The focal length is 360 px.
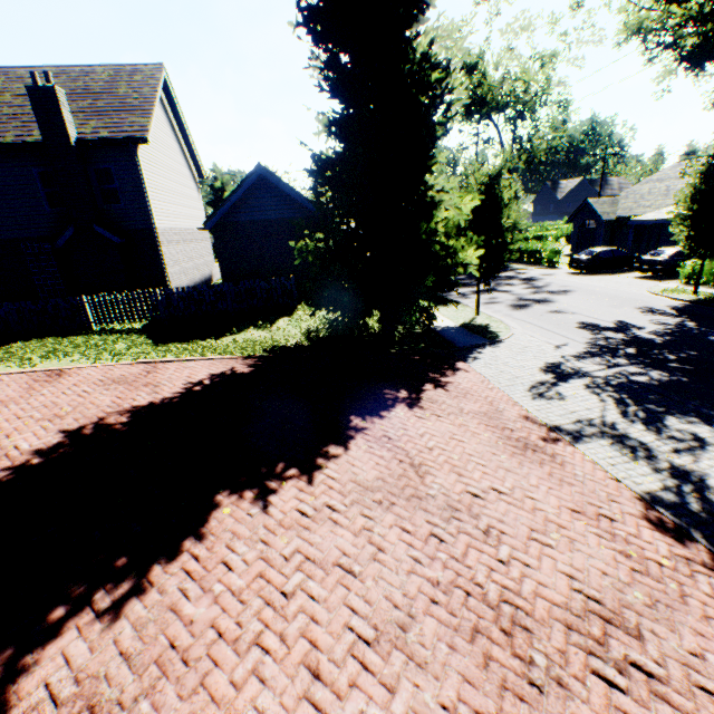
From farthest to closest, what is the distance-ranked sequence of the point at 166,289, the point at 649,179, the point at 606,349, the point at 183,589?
the point at 649,179
the point at 166,289
the point at 606,349
the point at 183,589

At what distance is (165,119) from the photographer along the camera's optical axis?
19.1 m

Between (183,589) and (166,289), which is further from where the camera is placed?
(166,289)

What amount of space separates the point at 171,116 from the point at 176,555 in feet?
78.4

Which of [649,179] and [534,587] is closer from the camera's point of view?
[534,587]

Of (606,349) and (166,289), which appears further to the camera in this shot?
(166,289)

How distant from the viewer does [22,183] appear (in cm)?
1464

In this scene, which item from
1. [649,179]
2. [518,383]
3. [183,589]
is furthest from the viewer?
[649,179]

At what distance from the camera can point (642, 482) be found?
595 centimetres

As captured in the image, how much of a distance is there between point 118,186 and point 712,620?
2060 cm

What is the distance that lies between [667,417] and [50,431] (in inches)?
495

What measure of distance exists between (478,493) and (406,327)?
10.5m

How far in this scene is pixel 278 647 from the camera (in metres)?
3.42

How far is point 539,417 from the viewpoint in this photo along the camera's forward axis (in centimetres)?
805

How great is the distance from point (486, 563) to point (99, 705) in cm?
402

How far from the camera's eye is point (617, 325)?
45.6ft

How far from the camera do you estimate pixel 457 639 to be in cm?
356

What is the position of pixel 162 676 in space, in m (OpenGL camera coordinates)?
(-1.72, -2.83, -3.16)

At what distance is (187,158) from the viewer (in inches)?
883

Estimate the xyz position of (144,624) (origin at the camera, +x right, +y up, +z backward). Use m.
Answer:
(-2.12, -2.67, -3.57)

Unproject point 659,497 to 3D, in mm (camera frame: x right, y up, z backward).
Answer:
(4772, -2206, -5625)

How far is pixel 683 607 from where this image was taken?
13.1ft

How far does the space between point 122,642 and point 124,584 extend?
0.69 m
